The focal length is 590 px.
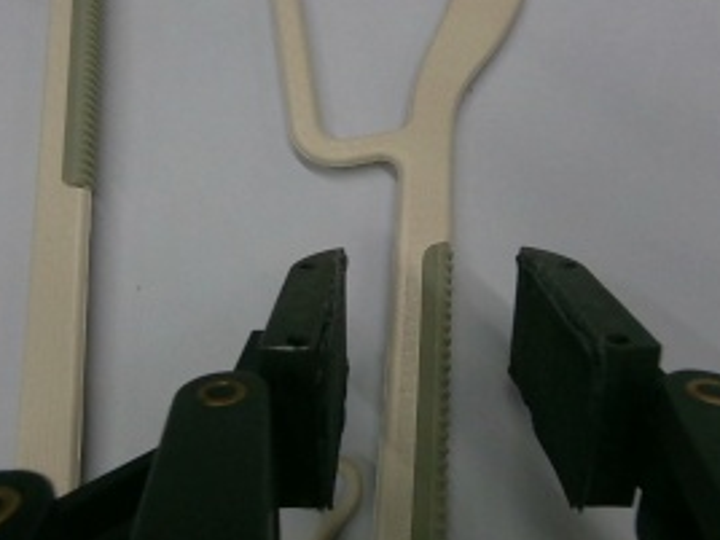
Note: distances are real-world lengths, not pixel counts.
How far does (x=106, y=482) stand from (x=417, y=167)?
0.288 feet

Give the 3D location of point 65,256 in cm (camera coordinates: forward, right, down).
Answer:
(12.5, -6.2, -0.3)

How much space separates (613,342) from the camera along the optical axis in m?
0.068

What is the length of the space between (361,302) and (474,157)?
0.139ft

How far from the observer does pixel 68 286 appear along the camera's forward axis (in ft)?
0.404

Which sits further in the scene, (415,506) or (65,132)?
(65,132)

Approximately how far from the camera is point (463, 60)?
5.44 inches

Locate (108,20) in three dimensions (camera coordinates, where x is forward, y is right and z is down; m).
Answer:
(0.150, -0.064, -0.064)

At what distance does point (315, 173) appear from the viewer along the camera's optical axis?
13.1 centimetres

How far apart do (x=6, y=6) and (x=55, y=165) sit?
0.055 metres

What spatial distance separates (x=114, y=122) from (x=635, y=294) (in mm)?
123

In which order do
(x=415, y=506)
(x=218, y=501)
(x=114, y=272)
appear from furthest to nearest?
(x=114, y=272) > (x=415, y=506) > (x=218, y=501)

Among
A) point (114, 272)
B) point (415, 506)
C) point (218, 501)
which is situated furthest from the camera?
point (114, 272)

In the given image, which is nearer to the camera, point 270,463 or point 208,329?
point 270,463

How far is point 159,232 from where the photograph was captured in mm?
128

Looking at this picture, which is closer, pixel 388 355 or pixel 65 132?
pixel 388 355

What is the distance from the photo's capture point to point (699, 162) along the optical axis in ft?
0.415

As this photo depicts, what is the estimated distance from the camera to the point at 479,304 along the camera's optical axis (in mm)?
118

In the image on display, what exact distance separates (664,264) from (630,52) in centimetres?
5.6

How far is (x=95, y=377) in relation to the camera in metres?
0.117

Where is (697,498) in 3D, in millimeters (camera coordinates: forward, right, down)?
(54, 32, 22)

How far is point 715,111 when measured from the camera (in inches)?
5.15
